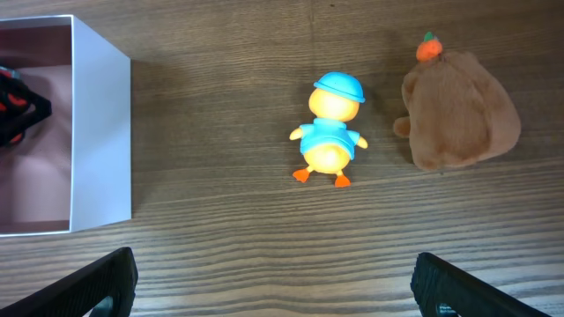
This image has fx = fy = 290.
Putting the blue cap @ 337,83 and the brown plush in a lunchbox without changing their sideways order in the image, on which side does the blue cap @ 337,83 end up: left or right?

left

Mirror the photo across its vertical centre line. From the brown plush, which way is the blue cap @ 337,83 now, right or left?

right

